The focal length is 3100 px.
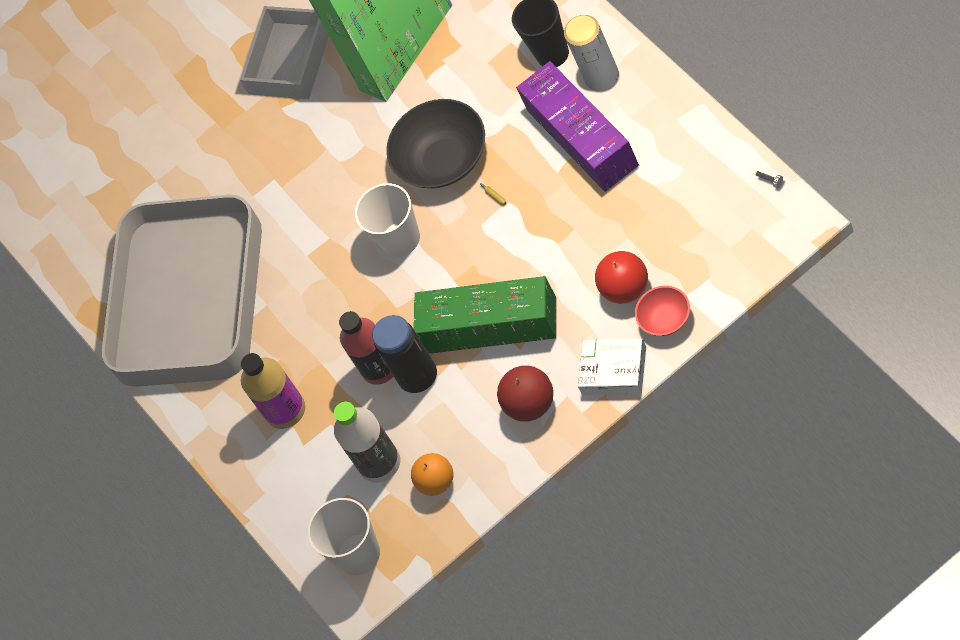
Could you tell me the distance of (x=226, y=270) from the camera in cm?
463.4

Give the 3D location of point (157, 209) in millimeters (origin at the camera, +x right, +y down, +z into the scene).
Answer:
(-488, -167, 4685)

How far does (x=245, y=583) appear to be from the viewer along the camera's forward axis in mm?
5172

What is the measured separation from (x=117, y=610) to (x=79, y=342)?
53.8 centimetres

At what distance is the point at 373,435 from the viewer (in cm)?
430.0

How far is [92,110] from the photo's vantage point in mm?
4849

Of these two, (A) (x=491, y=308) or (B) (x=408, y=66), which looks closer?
(A) (x=491, y=308)

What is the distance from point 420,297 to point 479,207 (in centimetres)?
20.1

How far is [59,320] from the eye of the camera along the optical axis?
18.131 feet

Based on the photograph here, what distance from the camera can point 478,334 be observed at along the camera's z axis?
4420mm

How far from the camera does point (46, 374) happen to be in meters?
5.48

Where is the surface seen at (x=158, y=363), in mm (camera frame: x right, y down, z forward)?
(-476, 64, 4588)

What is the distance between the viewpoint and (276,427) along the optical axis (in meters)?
4.48

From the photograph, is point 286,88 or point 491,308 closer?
point 491,308

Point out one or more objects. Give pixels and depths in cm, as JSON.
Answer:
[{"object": "cup", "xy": [344, 535], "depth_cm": 435.4}, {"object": "tray", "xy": [182, 291], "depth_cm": 463.8}]

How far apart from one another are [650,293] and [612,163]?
0.705 feet

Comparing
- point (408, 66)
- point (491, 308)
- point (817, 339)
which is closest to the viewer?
point (491, 308)

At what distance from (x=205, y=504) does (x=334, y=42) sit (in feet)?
3.32
